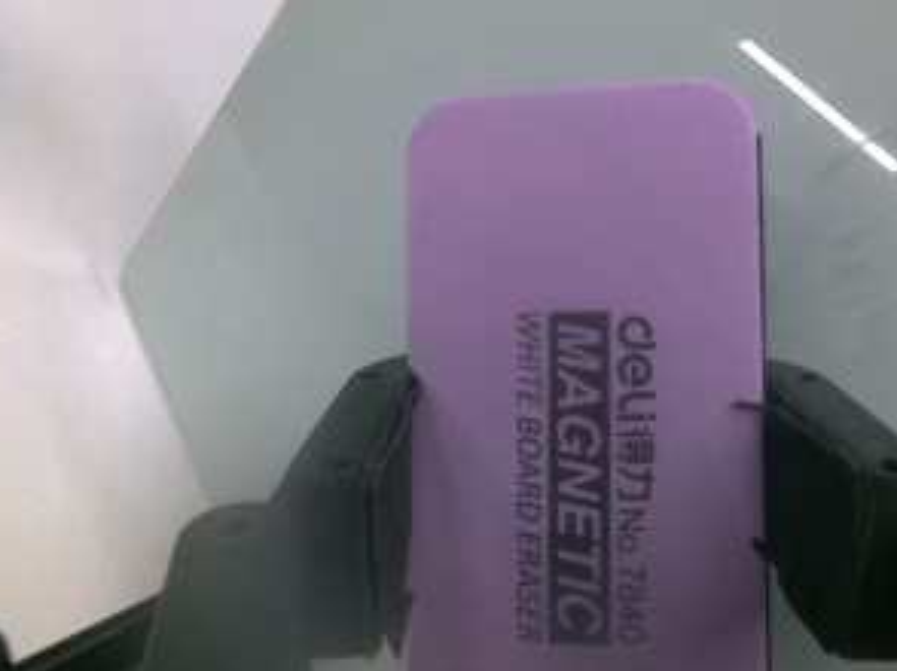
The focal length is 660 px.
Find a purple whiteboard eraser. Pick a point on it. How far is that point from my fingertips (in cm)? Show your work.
Where the fingertips would meet: pixel (572, 416), depth ≈ 11.2 cm
Purple whiteboard eraser: pixel (587, 337), depth ≈ 8.2 cm
Forward = object depth − fingertip depth = 8.2 − 11.2 = -3.0 cm
Right of the fingertips ≈ -0.1 cm
Down from the fingertips ≈ -1.2 cm
Total distance = √(forward² + right² + down²) = √((-3.0)² + (-0.1)² + (-1.2)²) = 3.2 cm
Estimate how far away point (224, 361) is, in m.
0.189
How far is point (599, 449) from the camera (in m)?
0.080
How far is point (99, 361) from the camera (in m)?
0.204
